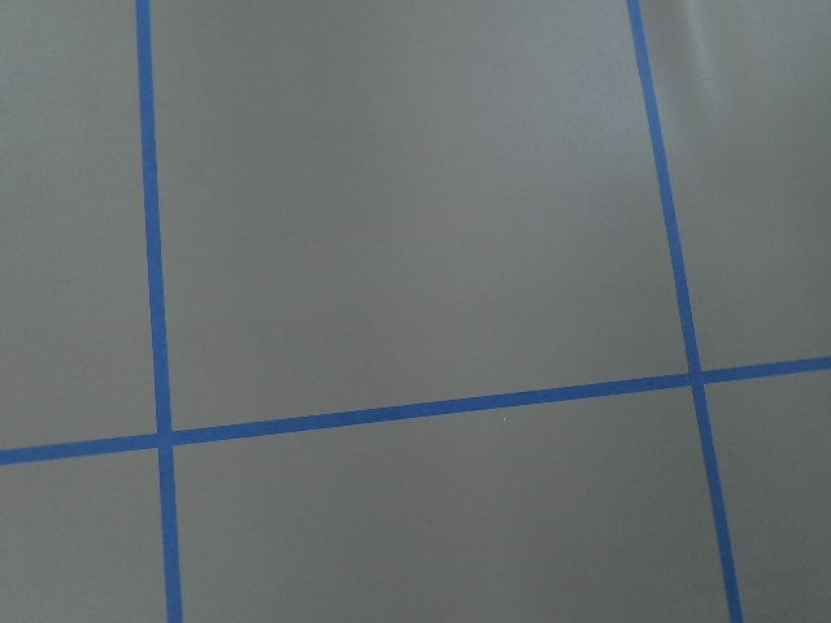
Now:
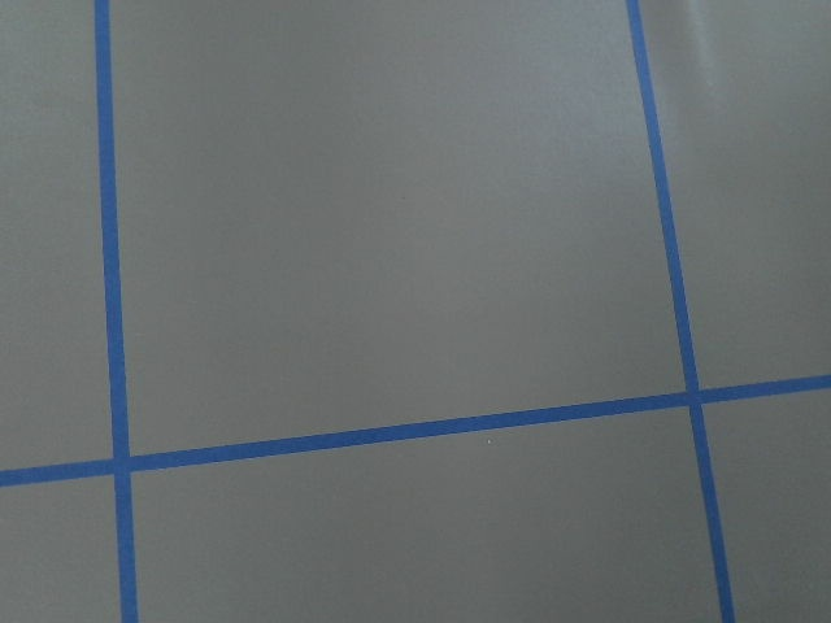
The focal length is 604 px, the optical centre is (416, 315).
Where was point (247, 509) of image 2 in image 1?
[280, 480]
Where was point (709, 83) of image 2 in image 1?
[708, 85]
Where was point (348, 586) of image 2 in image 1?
[374, 552]
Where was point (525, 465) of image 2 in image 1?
[537, 441]
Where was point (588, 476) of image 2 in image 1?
[597, 452]
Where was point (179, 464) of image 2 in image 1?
[217, 438]
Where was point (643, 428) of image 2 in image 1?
[648, 407]
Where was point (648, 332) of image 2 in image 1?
[652, 318]
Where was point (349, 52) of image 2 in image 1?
[372, 58]
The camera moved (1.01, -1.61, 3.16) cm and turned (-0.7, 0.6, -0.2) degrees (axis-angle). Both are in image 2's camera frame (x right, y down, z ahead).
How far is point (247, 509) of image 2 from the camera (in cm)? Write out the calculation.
In image 1: (280, 480)
Lens distortion: small
Without the rotation = (280, 480) rotated by (0.7, -0.6, 0.2) degrees = (273, 472)
Parallax in y = 472 - 509 = -37 px
Pixels from centre = 472 - 315 = 157 px
Depth = (focal length * move down - pixels from centre * move ahead) / parallax = (604 * (-1.61) - 157 * 3.16) / (-37) = (-972.44 - 496.12) / (-37) = -1468.56 / (-37) = 39.7 cm
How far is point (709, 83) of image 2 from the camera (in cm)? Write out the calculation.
In image 1: (708, 85)
Lens distortion: small
Without the rotation = (708, 85) rotated by (0.7, -0.6, 0.2) degrees = (702, 79)
Parallax in x = 702 - 709 = -7 px, too small to triangulate
Depth ~ 48.1 cm
